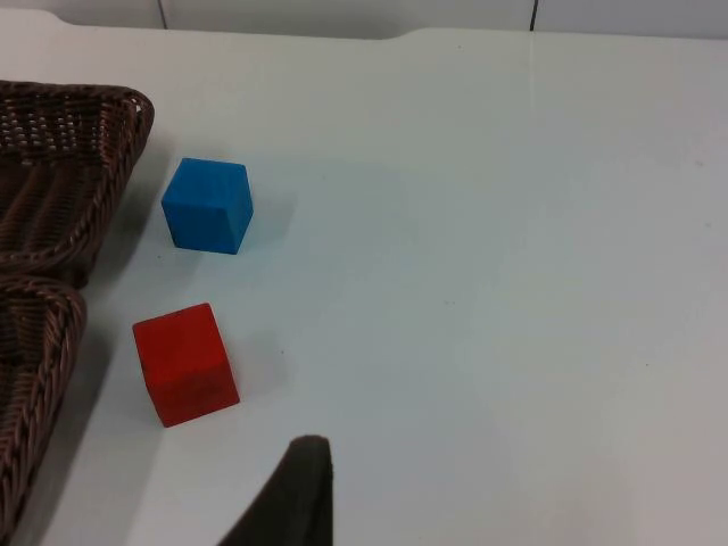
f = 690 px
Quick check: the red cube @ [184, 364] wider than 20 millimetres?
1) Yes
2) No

1

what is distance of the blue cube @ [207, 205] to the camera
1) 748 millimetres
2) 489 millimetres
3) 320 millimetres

2

